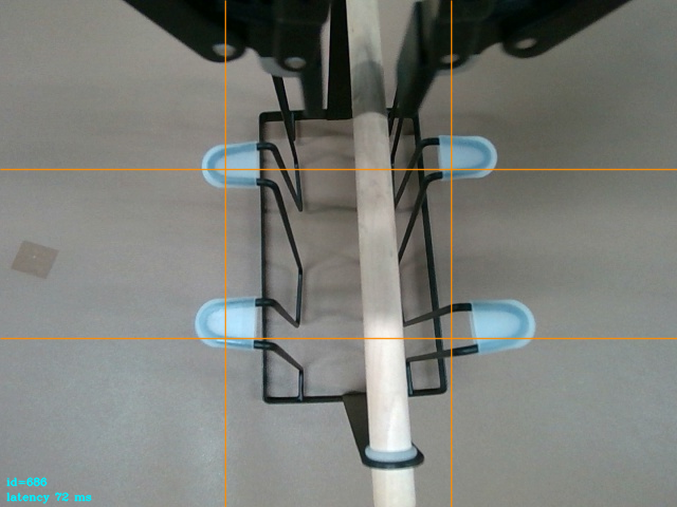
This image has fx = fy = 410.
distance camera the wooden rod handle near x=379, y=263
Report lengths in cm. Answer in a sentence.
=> It's roughly 13.3 cm from the lens.
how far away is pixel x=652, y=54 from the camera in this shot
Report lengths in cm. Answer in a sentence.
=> The depth is 37.6 cm.
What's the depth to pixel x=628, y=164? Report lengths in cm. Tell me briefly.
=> Roughly 34.9 cm.
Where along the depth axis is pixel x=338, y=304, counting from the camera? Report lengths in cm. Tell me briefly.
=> 31.2 cm, roughly.
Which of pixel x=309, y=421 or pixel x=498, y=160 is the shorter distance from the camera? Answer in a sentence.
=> Pixel x=309, y=421 is closest.
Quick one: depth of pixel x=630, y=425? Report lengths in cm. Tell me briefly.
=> Somewhere near 30.0 cm.
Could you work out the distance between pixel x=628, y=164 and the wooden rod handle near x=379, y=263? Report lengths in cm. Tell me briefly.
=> Close to 33.1 cm.
